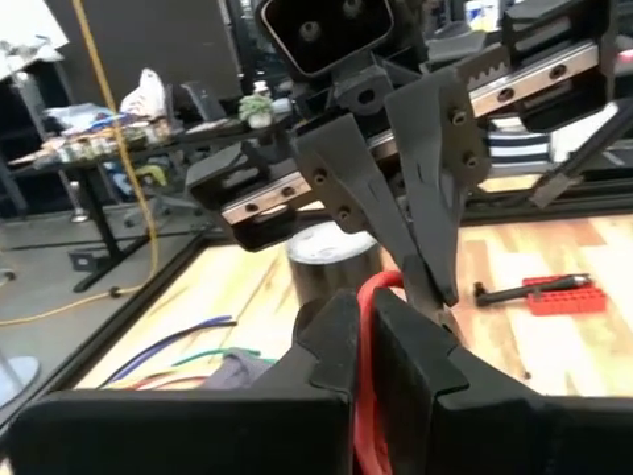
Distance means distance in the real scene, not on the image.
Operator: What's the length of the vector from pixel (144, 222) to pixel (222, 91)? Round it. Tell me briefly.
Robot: Roughly 4 feet in a straight line.
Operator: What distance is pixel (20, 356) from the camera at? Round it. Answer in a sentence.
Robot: Its depth is about 7 feet.
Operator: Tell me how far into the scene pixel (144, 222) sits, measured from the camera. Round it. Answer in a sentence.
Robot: Pixel (144, 222) sits about 12 feet away.
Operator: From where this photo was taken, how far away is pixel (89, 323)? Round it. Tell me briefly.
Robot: Roughly 8 feet from the viewpoint.
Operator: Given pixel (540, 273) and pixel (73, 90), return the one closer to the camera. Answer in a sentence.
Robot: Pretty sure it's pixel (540, 273).
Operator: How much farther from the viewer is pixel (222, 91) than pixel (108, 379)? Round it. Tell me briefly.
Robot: Estimated 10 feet.
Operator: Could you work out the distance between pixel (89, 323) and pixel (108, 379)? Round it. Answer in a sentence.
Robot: I get 7 feet.
